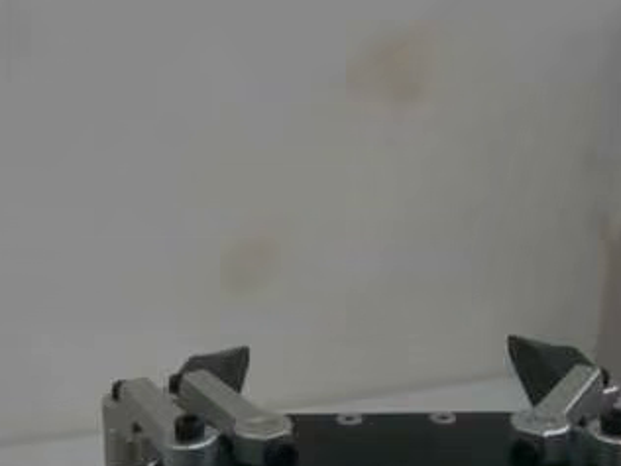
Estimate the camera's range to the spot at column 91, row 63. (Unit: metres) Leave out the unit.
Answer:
0.585
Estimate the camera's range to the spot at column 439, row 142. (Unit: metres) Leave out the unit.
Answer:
0.636
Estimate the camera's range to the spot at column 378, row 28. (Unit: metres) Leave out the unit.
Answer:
0.614
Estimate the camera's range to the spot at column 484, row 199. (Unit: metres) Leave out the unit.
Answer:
0.650
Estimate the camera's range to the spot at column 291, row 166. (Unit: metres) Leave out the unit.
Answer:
0.620
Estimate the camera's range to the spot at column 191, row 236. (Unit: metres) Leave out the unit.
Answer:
0.616
